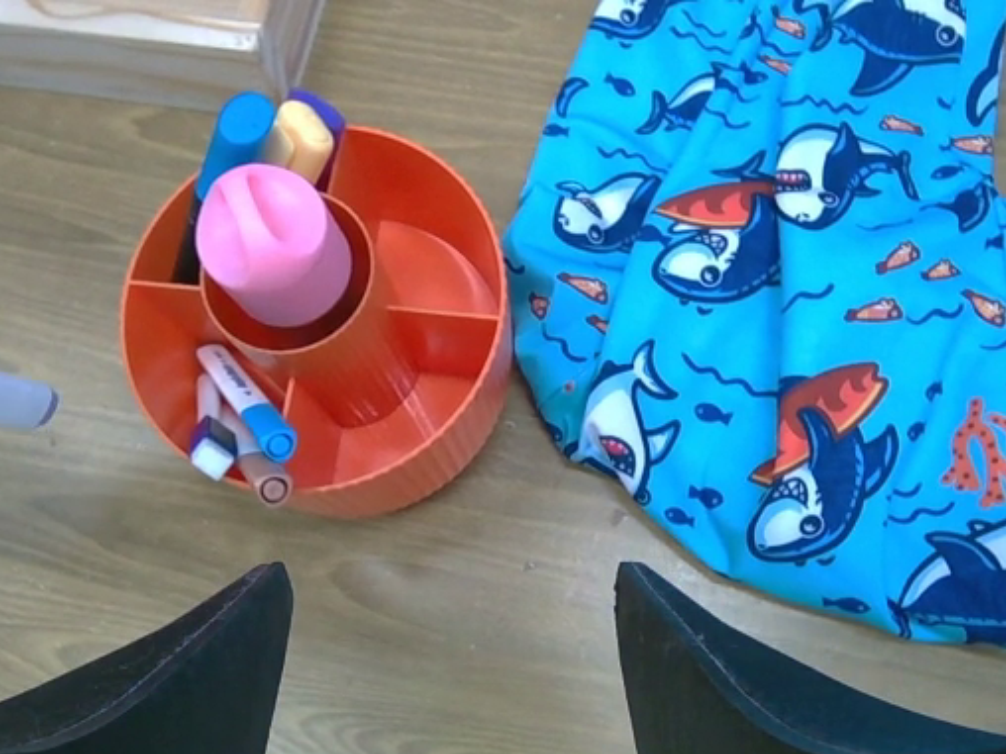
1. How much jaw opening does the pink tube near x=274, y=248 require?
[1] 22.8cm [2] 2.4cm [3] 10.7cm [4] 5.0cm
[4] 5.0cm
2. Find the depth of the blue-topped pen near x=244, y=123.
[1] 24.7cm [2] 15.3cm
[1] 24.7cm
3. As seen in the photo, which lies farther from the camera: the shark-print cloth near x=795, y=321 or the pink tube near x=274, y=248?
[1] the pink tube [2] the shark-print cloth
[2] the shark-print cloth
